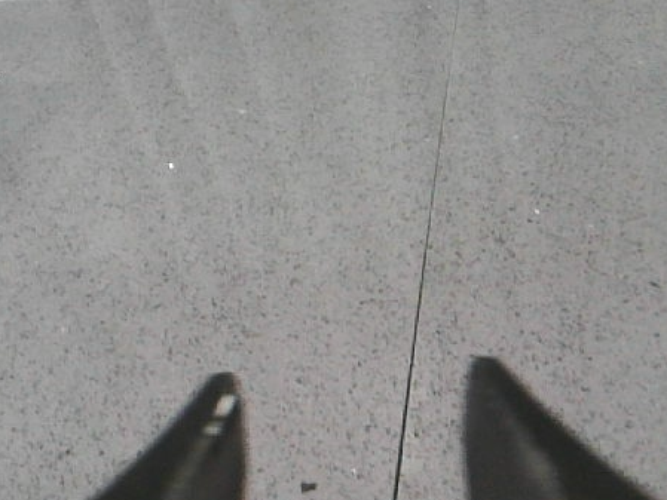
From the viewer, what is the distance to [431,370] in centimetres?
37.3

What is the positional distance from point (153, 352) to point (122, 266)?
0.247 feet

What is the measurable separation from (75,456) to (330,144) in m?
0.26

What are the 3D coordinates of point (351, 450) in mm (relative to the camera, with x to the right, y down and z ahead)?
(8, 94, 350)

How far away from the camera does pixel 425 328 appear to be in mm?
391

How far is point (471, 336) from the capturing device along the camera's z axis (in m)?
0.38

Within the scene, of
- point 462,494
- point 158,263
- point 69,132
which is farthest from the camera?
point 69,132

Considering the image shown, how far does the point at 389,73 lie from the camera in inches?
22.09

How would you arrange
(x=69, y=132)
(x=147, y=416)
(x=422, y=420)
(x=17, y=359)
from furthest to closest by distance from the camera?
1. (x=69, y=132)
2. (x=17, y=359)
3. (x=147, y=416)
4. (x=422, y=420)

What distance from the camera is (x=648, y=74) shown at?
1.676 ft

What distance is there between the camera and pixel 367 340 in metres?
0.39

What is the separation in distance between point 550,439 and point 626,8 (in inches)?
22.41

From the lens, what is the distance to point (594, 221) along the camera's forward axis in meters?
0.42

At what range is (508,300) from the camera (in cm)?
39.5

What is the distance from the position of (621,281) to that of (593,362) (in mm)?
56

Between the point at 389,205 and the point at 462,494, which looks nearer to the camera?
the point at 462,494

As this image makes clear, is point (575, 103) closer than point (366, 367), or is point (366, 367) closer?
point (366, 367)

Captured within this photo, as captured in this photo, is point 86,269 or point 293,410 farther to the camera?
point 86,269

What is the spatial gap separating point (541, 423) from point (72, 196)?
1.557ft

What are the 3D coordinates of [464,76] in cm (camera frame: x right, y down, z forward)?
(9.8, -13.0, 54.3)

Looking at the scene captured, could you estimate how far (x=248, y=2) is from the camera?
0.67 meters

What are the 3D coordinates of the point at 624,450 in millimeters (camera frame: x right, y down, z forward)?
(129, 89, 329)

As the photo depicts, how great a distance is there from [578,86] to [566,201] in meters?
0.12
